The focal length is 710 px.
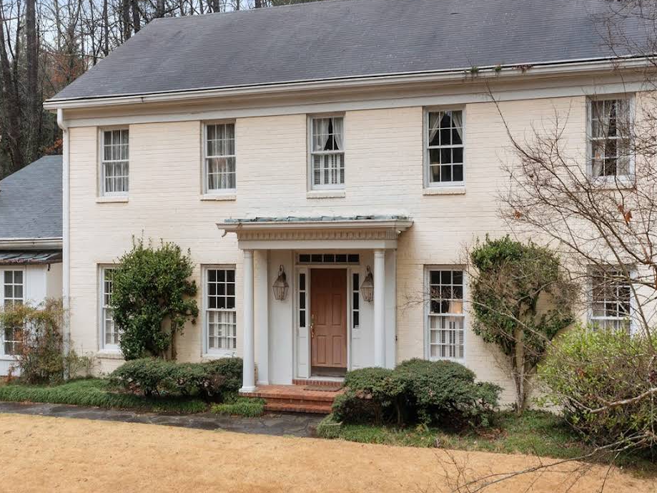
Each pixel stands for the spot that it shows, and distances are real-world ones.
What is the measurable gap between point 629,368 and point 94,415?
1031cm

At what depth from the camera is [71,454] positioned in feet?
34.4

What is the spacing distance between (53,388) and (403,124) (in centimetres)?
878

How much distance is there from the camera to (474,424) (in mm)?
11253

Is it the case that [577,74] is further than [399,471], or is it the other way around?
[577,74]

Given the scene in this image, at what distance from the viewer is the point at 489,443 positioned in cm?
1048

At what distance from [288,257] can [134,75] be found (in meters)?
5.76

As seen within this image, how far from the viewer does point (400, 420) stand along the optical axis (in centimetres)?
1156

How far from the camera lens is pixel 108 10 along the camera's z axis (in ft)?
107

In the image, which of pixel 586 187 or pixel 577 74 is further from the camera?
pixel 577 74

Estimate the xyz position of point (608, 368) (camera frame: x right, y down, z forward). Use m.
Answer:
(2.35, 1.02, 5.86)

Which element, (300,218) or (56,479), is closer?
(56,479)

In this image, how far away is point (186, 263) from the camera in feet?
48.6

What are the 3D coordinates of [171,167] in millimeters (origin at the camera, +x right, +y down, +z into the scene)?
(-3317, -1673, 15076)

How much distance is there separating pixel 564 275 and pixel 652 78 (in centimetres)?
344

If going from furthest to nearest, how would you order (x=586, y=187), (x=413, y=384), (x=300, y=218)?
(x=300, y=218) → (x=413, y=384) → (x=586, y=187)

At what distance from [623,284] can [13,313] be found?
496 inches

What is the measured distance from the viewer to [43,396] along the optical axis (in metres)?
14.3

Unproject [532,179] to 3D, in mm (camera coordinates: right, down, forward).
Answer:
(2187, -714, 7490)

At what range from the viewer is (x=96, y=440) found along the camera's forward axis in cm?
1124

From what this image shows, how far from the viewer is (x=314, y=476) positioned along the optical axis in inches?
362

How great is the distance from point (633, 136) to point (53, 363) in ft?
40.8

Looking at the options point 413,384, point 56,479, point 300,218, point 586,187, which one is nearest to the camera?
point 586,187
